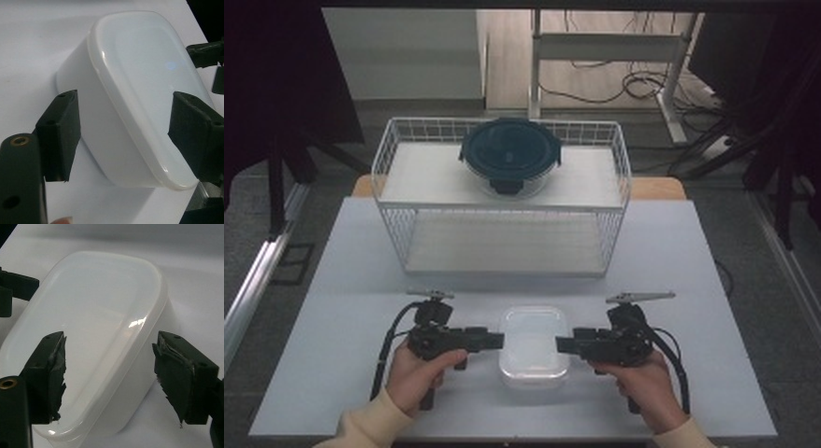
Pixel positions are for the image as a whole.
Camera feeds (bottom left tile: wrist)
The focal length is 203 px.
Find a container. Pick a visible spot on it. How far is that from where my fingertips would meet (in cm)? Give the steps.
Where the fingertips would meet: at (109, 351), depth ≈ 11.2 cm
Container: at (92, 308), depth ≈ 13.3 cm
Forward = object depth - fingertip depth = 13.3 - 11.2 = 2.1 cm
Right of the fingertips ≈ -0.9 cm
Down from the fingertips ≈ -2.7 cm
Straight-line distance = √(forward² + right² + down²) = √(2.1² + (-0.9)² + (-2.7)²) = 3.5 cm
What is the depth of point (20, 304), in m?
0.314
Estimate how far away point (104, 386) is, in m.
0.109
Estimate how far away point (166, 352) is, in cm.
9.1
